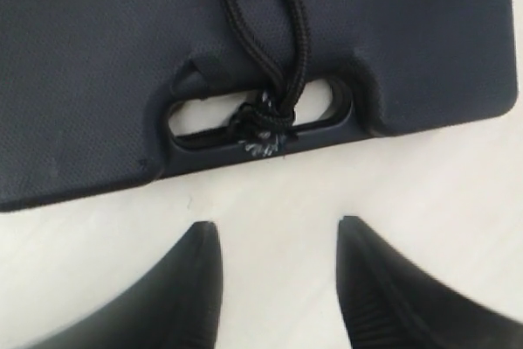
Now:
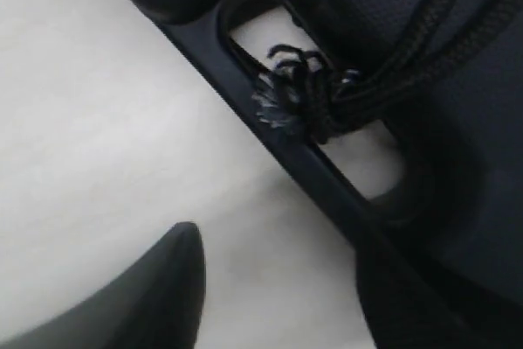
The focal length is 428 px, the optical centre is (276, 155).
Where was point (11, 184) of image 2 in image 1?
out of view
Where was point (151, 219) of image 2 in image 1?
[114, 203]
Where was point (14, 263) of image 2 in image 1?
[20, 280]
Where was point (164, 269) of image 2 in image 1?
on the gripper
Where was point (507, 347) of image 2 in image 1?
on the gripper
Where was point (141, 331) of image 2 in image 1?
on the gripper
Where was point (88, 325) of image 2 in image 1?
on the gripper
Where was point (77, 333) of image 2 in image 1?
on the gripper
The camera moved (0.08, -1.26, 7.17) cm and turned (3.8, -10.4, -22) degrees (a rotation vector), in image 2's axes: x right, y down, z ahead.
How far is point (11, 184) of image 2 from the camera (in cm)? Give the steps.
Match in image 1: out of view, so can't triangulate
Depth ~ 20.2 cm
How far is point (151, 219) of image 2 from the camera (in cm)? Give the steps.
Match in image 1: (114, 203)
Lens distortion: small
Corrected for the turn = (114, 203) rotated by (-3.8, 10.4, 22) degrees = (185, 181)
Parallax in y = 181 - 219 = -38 px
Pixels from centre = 181 - 155 = 26 px
Depth = (focal length * move down - pixels from centre * move ahead) / parallax = (428 * (-1.26) - 26 * 7.17) / (-38) = (-539.28 - 186.42) / (-38) = -725.7 / (-38) = 19.1 cm
